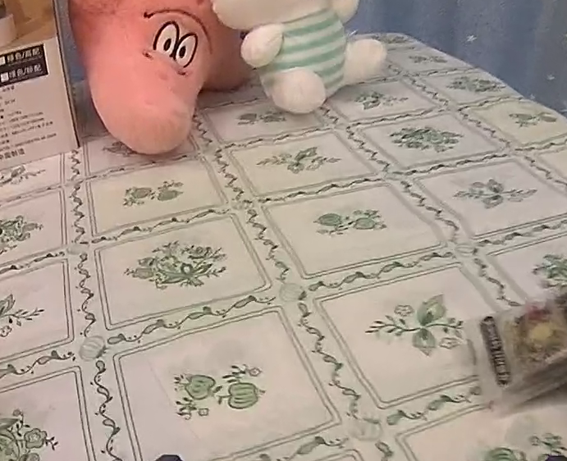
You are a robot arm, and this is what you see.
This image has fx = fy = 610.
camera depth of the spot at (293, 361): 27 centimetres
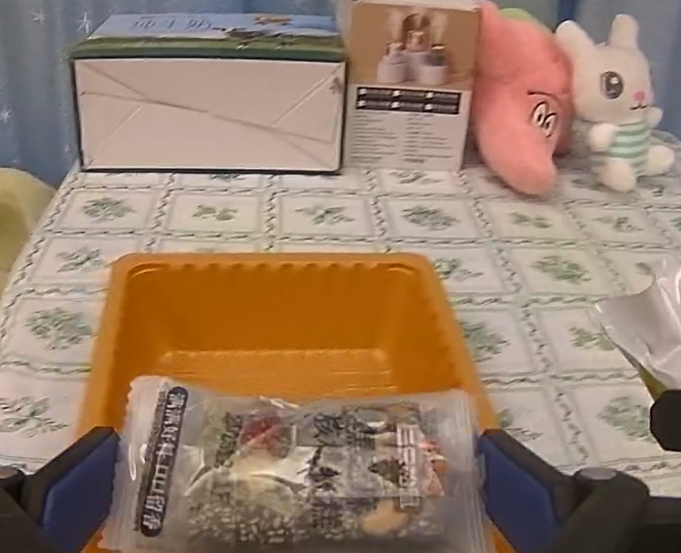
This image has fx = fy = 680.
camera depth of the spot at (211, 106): 65 centimetres
